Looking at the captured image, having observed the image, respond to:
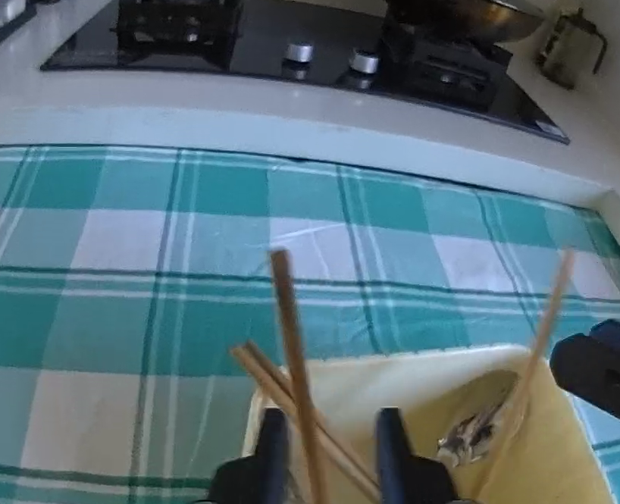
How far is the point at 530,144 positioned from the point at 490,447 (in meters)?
0.49

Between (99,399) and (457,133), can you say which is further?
(457,133)

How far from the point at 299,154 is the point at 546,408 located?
37.9 cm

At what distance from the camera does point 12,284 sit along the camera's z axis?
33.3 centimetres

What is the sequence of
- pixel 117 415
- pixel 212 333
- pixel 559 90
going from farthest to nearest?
pixel 559 90, pixel 212 333, pixel 117 415

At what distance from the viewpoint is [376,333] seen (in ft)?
1.22

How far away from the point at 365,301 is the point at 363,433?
0.19m

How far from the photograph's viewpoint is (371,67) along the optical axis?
0.59m

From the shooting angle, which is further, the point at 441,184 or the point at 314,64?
the point at 314,64

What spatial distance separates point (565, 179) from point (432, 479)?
593mm

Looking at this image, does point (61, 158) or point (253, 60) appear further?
point (253, 60)

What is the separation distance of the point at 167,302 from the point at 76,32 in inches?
19.42

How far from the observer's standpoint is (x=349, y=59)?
2.054 ft

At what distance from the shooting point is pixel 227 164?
0.48m

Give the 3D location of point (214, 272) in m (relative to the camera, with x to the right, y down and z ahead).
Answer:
(-0.079, 0.016, 0.386)

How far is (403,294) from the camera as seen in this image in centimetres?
40.7

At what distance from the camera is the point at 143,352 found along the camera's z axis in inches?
12.52

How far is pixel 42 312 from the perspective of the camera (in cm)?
32.2

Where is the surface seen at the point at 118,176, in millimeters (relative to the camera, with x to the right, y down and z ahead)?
(-193, -80, 444)

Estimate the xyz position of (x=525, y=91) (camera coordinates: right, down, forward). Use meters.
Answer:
(0.393, -0.307, 0.769)

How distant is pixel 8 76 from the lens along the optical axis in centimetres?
47.6

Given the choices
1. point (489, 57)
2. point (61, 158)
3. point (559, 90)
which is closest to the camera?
point (61, 158)

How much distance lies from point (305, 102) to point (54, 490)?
0.45 meters
